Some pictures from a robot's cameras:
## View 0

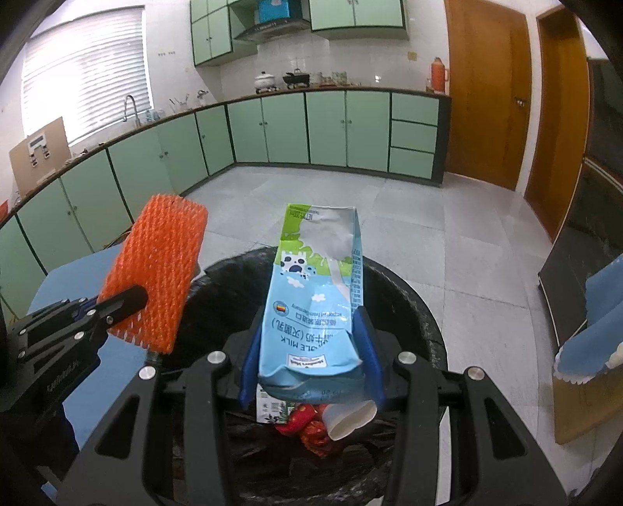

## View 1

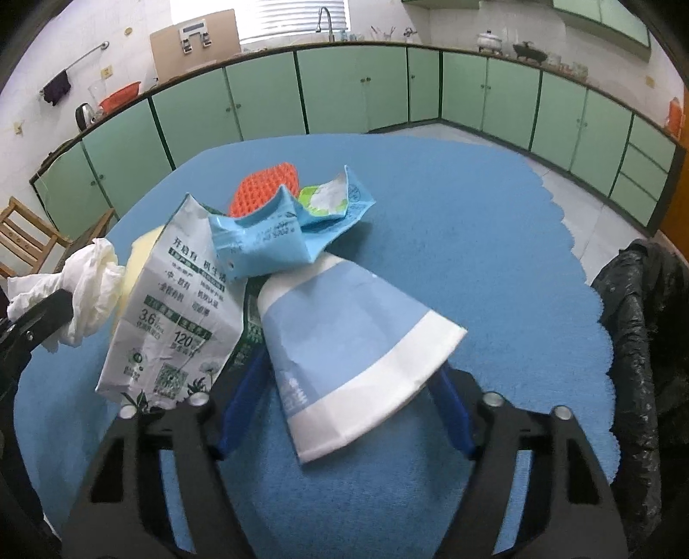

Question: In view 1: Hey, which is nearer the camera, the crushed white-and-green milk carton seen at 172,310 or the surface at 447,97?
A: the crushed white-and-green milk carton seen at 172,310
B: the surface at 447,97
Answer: A

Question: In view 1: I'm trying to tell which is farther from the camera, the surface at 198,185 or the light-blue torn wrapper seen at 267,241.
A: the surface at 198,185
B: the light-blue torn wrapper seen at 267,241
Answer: A

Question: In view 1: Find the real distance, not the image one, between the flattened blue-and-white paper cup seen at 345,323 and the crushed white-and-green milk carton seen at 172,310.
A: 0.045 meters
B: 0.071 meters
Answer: B

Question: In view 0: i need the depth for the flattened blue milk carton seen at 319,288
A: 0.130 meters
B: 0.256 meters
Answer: A

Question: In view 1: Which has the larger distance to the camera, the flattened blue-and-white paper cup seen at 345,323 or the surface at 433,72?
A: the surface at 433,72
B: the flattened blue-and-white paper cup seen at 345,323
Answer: A

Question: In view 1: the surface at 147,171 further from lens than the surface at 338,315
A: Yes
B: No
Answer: A

